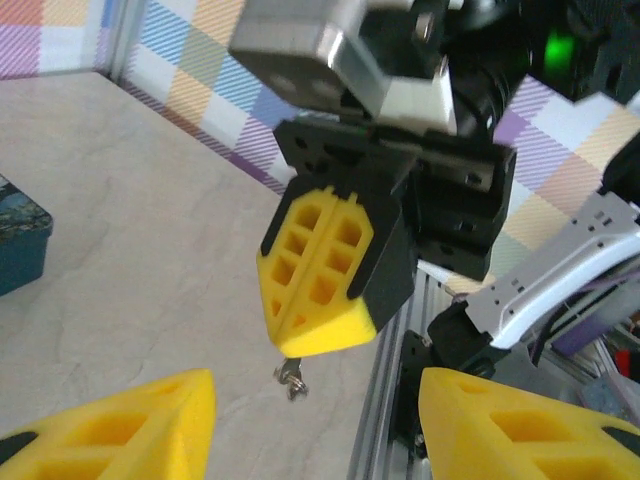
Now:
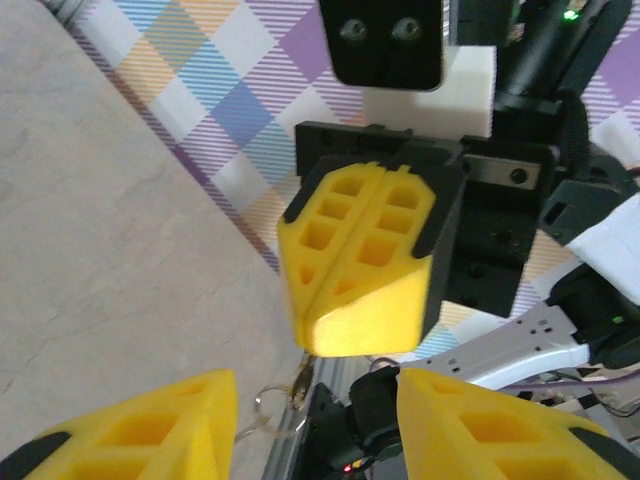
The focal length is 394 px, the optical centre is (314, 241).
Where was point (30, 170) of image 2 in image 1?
[119, 208]
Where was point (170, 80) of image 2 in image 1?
[209, 97]
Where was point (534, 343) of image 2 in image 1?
[596, 240]
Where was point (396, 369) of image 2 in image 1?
[464, 304]
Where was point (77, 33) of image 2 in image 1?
[129, 85]
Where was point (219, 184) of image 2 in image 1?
[276, 175]
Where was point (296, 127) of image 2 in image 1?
moved
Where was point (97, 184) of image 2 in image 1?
[171, 205]
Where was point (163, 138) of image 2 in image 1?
[219, 150]
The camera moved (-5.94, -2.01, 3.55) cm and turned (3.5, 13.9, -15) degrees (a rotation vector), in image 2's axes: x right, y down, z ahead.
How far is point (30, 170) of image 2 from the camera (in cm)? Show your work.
In image 1: (119, 208)
Lens distortion: small
Corrected for the turn = (119, 208) rotated by (-3.5, -13.9, 15) degrees = (0, 158)
Parallax in x = 0 - 30 = -30 px
Pixels from centre = 0 - 314 = -314 px
Depth = (focal length * move right - pixels from centre * move ahead) / parallax = (394 * (-5.94) - (-314) * 3.55) / (-30) = (-2340.36 - (-1114.7)) / (-30) = -1225.66 / (-30) = 40.9 cm
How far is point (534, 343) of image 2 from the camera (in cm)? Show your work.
In image 1: (596, 240)
Lens distortion: small
Corrected for the turn = (596, 240) rotated by (-3.5, -13.9, 15) degrees = (462, 316)
Parallax in x = 462 - 534 = -72 px
Pixels from centre = 462 - 314 = 148 px
Depth = (focal length * move right - pixels from centre * move ahead) / parallax = (394 * (-5.94) - 148 * 3.55) / (-72) = (-2340.36 - 525.4) / (-72) = -2865.76 / (-72) = 39.8 cm
